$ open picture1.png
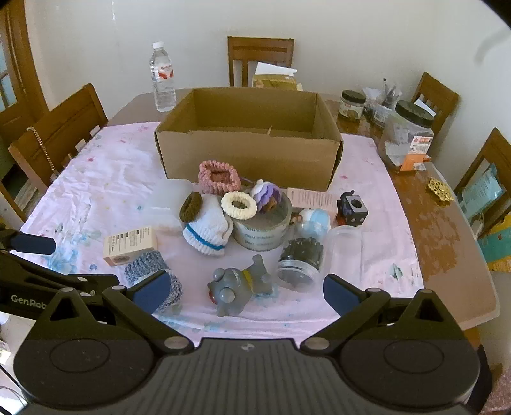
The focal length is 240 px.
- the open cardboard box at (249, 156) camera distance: 14.0 inches
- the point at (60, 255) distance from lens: 12.0 inches
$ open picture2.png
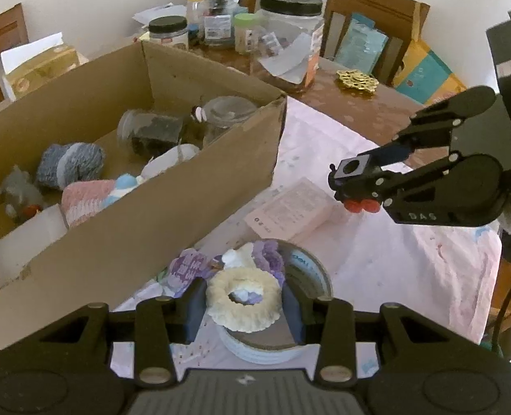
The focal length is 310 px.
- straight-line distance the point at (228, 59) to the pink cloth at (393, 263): 17.8 inches
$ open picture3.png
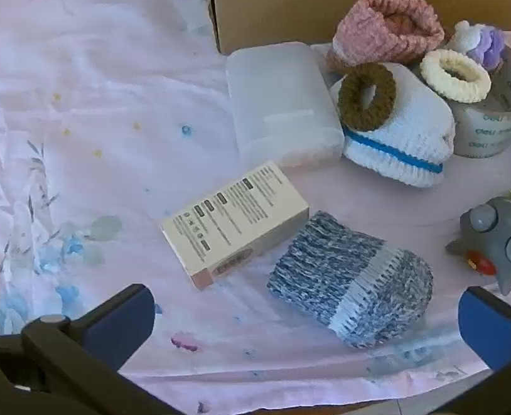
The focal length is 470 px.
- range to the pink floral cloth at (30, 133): 12.6 inches
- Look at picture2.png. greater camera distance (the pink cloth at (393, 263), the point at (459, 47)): the point at (459, 47)
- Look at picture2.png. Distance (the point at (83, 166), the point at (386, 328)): 11.7 inches
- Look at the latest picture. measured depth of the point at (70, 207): 11.5 inches
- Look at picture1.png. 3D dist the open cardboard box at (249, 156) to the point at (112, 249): 9.6 inches
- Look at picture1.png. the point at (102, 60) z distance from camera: 45.2 inches
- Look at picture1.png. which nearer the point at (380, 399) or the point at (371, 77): the point at (380, 399)
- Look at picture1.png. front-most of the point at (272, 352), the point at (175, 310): the point at (272, 352)
